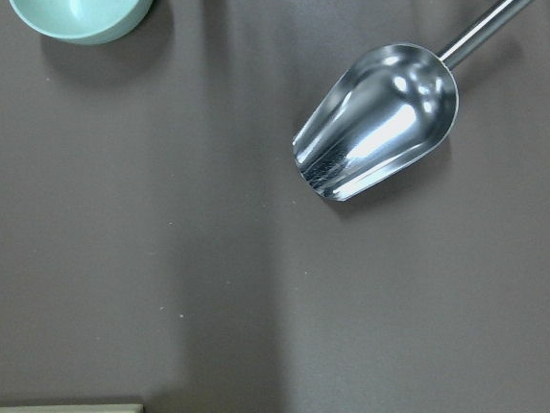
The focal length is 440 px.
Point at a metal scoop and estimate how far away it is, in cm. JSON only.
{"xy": [391, 109], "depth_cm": 37.0}
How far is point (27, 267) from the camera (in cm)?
41.3
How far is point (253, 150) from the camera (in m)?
0.407
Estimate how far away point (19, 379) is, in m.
0.401
